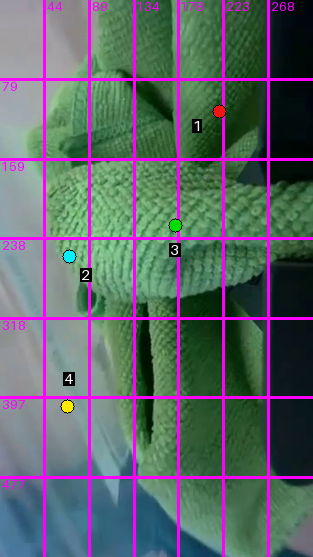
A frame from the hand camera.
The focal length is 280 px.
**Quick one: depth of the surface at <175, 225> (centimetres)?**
About 6.3 cm

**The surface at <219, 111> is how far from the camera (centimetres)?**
About 8.6 cm

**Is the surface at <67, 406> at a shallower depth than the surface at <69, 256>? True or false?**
False

